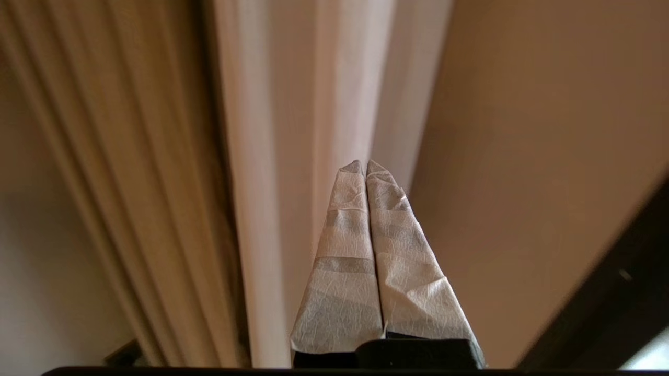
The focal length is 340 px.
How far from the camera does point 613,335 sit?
43.1cm

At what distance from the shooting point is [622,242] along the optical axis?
0.381m

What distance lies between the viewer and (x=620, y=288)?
0.400 meters

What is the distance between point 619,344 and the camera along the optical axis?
433 millimetres

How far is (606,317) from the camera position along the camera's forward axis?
0.426m

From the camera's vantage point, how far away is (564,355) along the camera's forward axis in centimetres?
48.9
